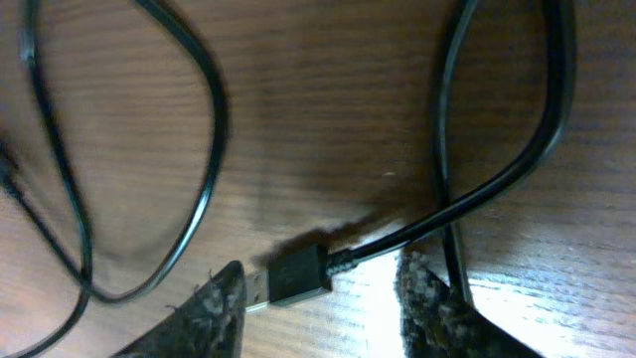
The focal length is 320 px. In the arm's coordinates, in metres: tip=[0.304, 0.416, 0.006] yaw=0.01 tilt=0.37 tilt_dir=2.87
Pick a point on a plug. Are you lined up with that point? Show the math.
Plug: pixel (292, 281)
Where the gripper would land: (316, 292)
Gap right in the picture ≈ -0.009 m
Gap up in the picture ≈ 0.000 m
Picture right, in the arm's axes = (cos(yaw), sin(yaw)) = (cos(0.01), sin(0.01)) = (1.000, 0.010)
Picture up, in the arm's axes = (-sin(yaw), cos(yaw)) = (-0.010, 1.000)
Move = gap right × picture right + gap up × picture up = -0.009 × (1.000, 0.010) + 0.000 × (-0.010, 1.000) = (-0.009, 0.000) m
New position = tip + move = (0.304, 0.416) + (-0.009, 0.000) = (0.295, 0.416) m
Length of the move = √((-0.009)² + 0.000²) = 0.009 m
Lined up (within 0.02 m)? 0.009 < 0.02, so yes
